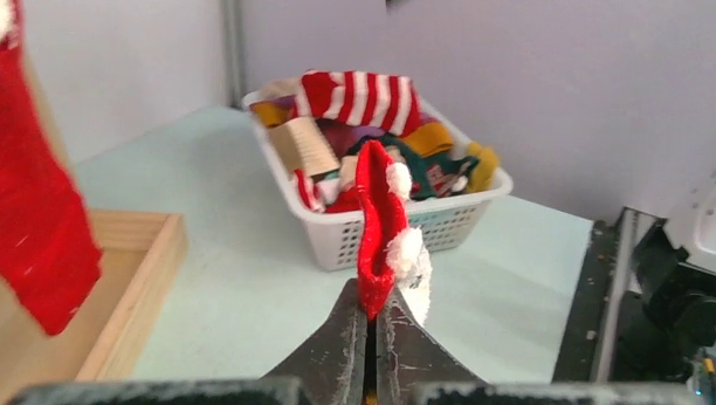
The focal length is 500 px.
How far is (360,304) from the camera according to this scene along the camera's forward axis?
119mm

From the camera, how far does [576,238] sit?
68.2 cm

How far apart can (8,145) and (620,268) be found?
641 millimetres

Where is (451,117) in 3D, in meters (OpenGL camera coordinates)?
(0.153, 0.138, -0.827)

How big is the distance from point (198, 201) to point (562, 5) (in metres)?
0.557

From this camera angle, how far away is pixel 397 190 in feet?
0.469

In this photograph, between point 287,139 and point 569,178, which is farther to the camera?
point 569,178

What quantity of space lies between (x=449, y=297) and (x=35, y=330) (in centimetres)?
42.1

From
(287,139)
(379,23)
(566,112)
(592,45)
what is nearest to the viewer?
(287,139)

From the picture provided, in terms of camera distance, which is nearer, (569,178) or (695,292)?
(695,292)

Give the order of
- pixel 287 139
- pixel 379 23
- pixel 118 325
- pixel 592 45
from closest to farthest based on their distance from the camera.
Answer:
pixel 118 325 → pixel 287 139 → pixel 592 45 → pixel 379 23

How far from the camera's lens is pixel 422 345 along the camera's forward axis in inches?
3.64

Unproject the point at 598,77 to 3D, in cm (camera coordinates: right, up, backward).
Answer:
(33.4, 17.2, -69.1)

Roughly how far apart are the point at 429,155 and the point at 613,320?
0.981 ft

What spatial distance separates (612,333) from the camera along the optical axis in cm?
52.6

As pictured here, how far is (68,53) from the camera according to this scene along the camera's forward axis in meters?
0.697

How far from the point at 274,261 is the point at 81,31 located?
0.421 m

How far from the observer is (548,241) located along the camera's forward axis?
0.669 metres

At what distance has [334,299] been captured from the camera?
0.552 m

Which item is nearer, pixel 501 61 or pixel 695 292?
pixel 695 292

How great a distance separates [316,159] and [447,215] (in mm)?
177

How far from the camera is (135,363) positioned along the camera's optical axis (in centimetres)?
46.2

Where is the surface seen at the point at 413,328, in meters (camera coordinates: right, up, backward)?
(0.012, -0.026, -0.102)
